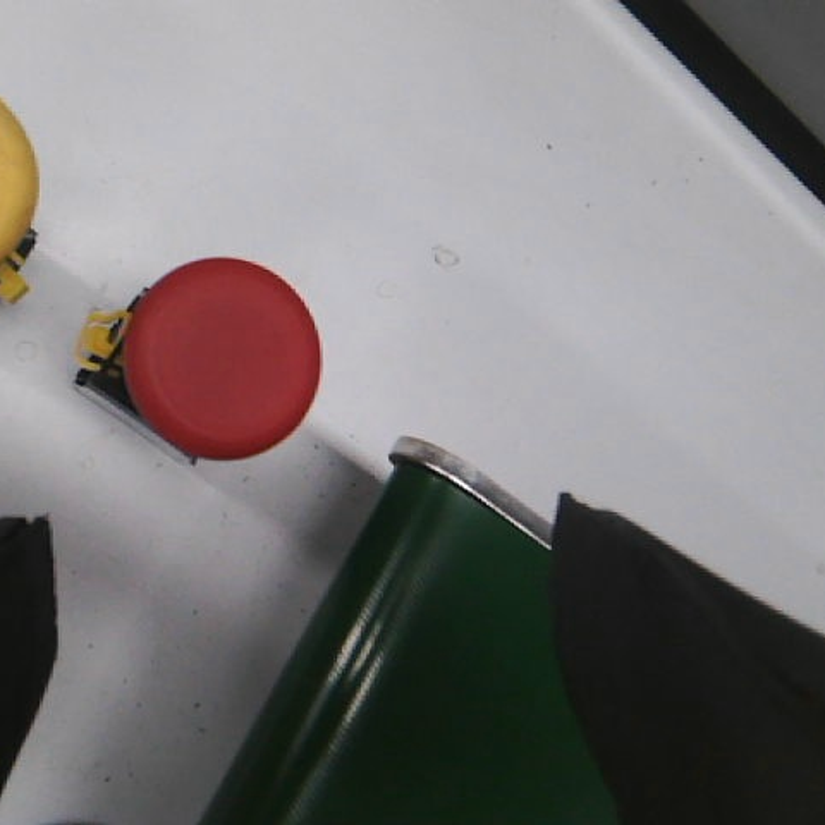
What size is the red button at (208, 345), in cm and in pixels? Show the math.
Real span ~ 3.8 cm
Opposite edges: (151, 288), (292, 429)
Span in pixels = sqrt((292 - 151)**2 + (429 - 288)**2) = 199 px
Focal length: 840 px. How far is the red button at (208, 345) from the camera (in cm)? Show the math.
Depth = focal length * real span / span in pixels = 840 * 3.8 / 199 = 16.0 cm
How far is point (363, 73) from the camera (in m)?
0.258
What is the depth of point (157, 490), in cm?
22.7
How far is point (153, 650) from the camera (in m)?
0.223
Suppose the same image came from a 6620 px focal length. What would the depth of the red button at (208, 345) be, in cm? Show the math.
Depth = focal length * real span / span in pixels = 6620 * 3.8 / 199 = 126.4 cm
